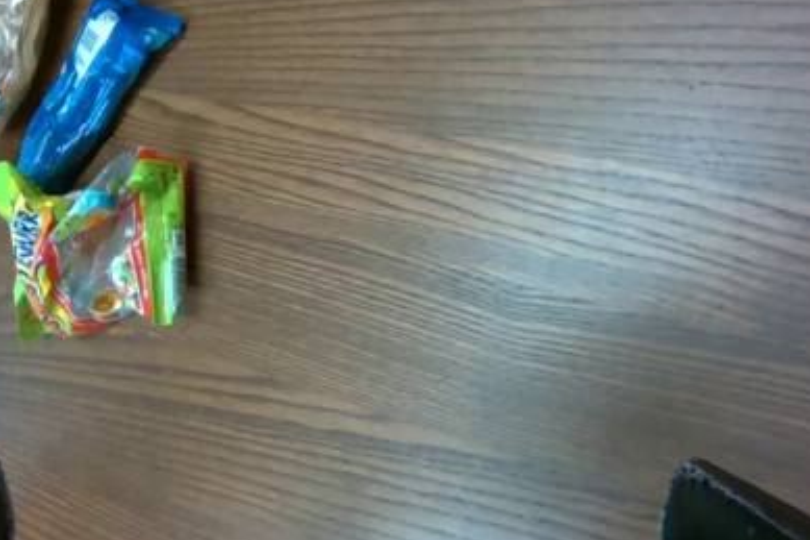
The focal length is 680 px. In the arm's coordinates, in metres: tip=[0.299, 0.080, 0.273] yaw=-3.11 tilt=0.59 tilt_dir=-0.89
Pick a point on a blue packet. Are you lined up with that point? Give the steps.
Blue packet: pixel (128, 28)
Spot straight below the gripper: (538, 326)
Error right in the image ≈ -0.247 m
Error up in the image ≈ 0.183 m
Image right, in the arm's axes = (cos(yaw), sin(yaw)) = (cos(-3.11), sin(-3.11)) = (-1.000, -0.032)
Image up, in the arm's axes = (-sin(yaw), cos(yaw)) = (0.032, -1.000)
Move = error right × image right + error up × image up = -0.247 × (-1.000, -0.032) + 0.183 × (0.032, -1.000) = (0.253, -0.175) m
New position = tip + move = (0.299, 0.080) + (0.253, -0.175) = (0.552, -0.095) m
Length of the move = √(0.253² + (-0.175)²) = 0.308 m
Lined up (within 0.02 m)? 0.308 ≥ 0.02, so no
